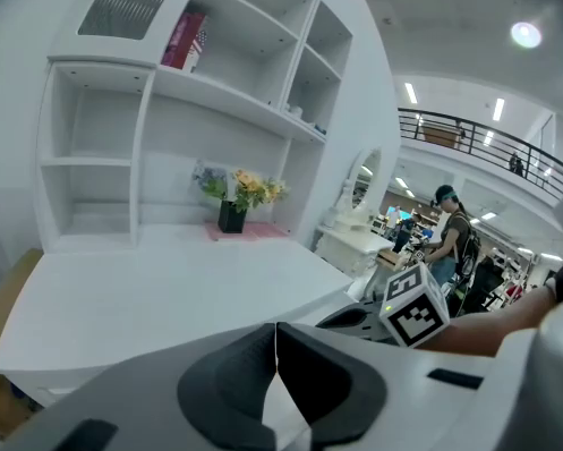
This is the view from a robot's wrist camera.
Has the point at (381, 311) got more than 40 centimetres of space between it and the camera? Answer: No
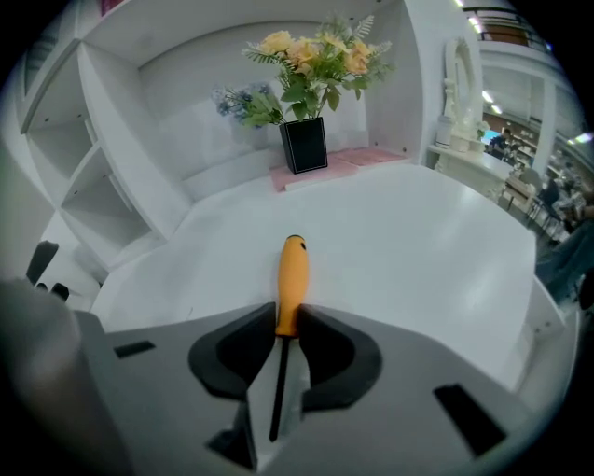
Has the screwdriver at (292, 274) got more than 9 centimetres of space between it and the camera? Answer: Yes
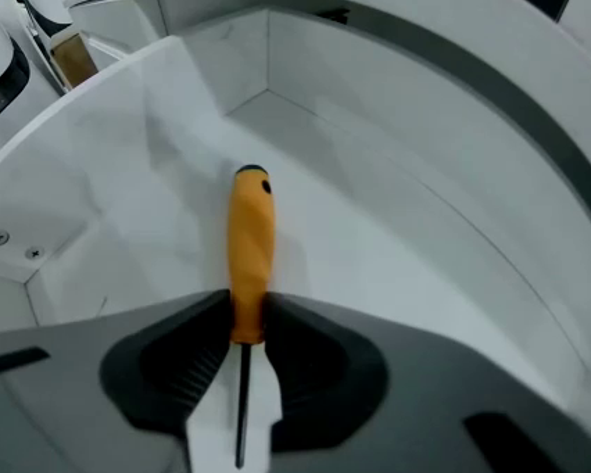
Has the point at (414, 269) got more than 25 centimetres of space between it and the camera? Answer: No
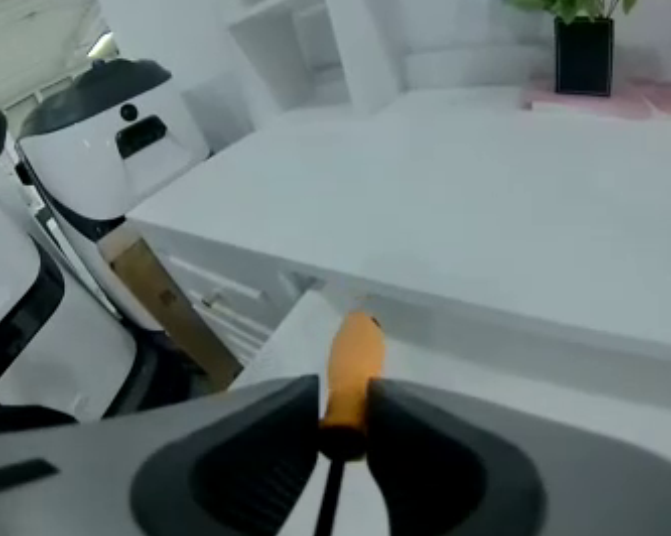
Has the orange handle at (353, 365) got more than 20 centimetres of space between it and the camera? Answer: No
